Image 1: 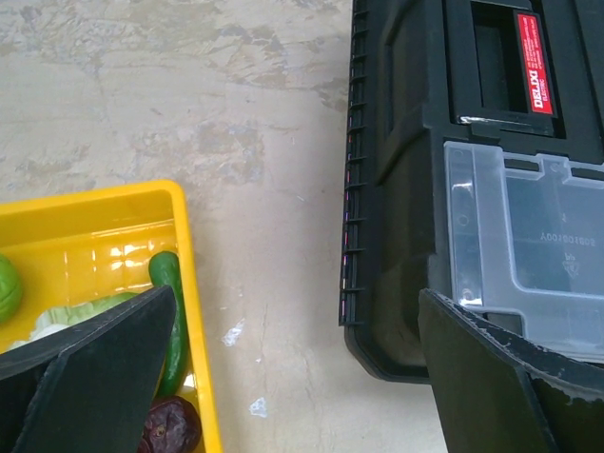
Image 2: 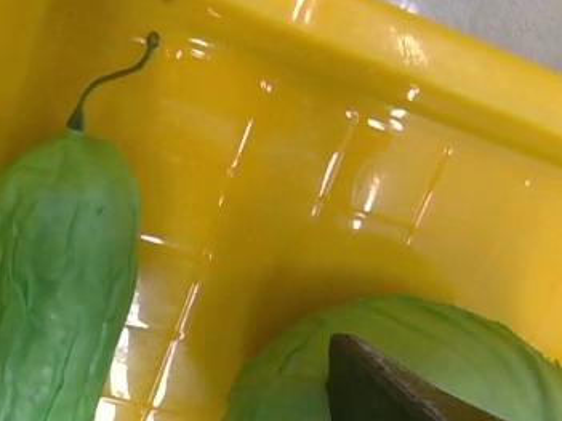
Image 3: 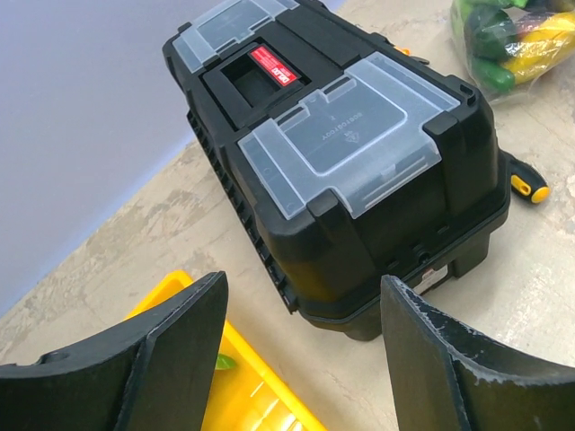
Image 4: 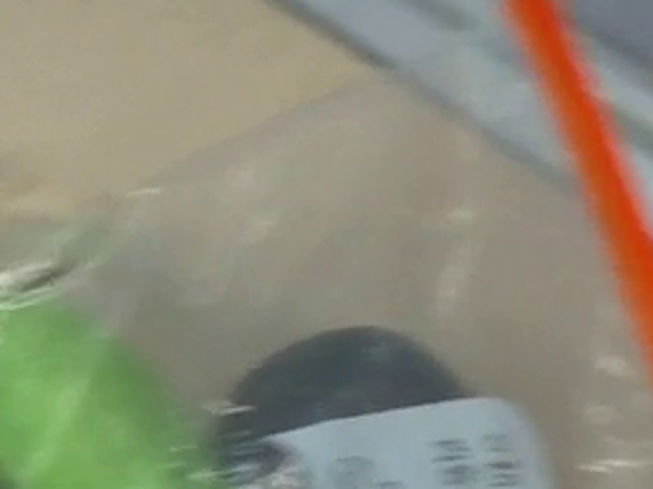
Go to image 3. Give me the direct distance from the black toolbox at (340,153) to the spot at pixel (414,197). Roughly 59 millimetres.
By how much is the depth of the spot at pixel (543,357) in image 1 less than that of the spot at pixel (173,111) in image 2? 102 millimetres.
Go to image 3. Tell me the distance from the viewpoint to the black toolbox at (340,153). Roughly 265 millimetres.
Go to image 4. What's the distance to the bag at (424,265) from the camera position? Roughly 342 millimetres.
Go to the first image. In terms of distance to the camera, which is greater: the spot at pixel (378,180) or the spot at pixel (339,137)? The spot at pixel (339,137).
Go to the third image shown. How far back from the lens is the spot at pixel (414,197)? Roughly 260 millimetres.
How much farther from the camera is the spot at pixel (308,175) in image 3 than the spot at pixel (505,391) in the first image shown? 185 millimetres.
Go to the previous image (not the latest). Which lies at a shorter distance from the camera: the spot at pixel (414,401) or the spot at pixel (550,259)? The spot at pixel (414,401).
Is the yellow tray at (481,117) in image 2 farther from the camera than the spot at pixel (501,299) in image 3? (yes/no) No.
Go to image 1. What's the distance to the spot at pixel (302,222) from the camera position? Roughly 442 millimetres.
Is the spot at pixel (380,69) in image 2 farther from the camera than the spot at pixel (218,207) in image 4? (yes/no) No.
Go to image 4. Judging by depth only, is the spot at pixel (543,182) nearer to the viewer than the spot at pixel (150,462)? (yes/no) No.
